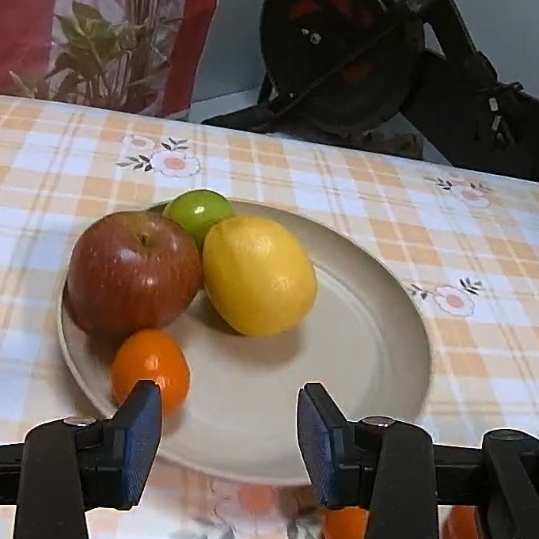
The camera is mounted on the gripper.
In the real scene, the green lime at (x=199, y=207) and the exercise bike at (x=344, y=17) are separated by 1.168 metres, point to point.
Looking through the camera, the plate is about 0.329 metres away.
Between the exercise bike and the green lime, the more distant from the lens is the exercise bike.
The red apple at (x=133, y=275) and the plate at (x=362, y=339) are 0.141 metres apart.
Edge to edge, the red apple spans 0.064 metres.
